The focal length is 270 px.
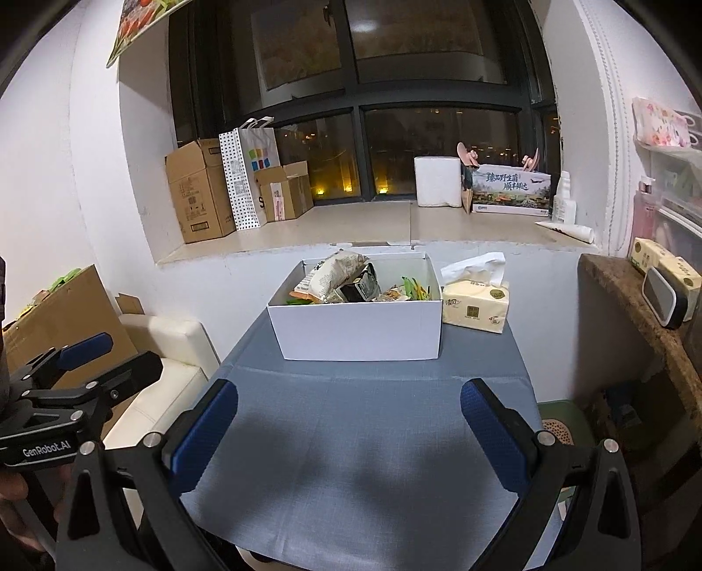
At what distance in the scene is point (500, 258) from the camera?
1.431 ft

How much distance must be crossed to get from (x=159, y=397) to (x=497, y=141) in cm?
163.3

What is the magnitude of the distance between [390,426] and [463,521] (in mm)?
172

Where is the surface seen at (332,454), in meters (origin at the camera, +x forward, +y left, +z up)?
(0.320, 0.018, -0.199)

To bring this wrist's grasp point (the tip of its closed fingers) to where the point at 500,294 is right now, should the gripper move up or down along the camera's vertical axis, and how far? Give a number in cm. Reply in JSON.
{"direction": "up", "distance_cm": 5.5}

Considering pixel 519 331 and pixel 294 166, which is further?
pixel 294 166

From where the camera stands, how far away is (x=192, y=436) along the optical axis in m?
0.071

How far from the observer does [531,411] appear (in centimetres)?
30.9

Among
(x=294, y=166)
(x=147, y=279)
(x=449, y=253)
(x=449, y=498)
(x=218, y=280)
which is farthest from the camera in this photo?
(x=294, y=166)

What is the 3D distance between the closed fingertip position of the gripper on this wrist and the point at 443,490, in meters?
0.248

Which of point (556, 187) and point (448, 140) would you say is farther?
point (448, 140)

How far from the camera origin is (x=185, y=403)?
31.52 inches

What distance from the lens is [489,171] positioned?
70.3 cm

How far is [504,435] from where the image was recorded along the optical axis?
0.071 m

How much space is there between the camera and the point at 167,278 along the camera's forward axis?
2.803 feet

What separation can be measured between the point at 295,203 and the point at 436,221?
530 mm

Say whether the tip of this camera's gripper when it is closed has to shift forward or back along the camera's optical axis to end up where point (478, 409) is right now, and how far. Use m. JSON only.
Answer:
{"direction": "back", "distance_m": 0.035}

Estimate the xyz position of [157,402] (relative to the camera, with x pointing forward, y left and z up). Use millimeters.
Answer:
(732, 661, -345)

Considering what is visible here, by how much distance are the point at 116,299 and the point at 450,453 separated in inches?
60.88

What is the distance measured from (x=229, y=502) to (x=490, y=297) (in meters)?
0.533

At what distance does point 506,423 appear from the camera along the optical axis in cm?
7.4

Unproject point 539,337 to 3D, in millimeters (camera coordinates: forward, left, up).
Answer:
(640, -566, -98)

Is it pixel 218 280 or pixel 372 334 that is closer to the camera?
pixel 372 334

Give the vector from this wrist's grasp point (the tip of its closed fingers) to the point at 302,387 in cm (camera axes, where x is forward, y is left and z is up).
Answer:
(30.4, 7.3, -10.3)

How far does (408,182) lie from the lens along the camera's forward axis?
1034mm

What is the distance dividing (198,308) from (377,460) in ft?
2.792

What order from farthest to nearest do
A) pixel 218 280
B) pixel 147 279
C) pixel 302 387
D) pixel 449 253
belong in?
pixel 147 279 → pixel 218 280 → pixel 449 253 → pixel 302 387
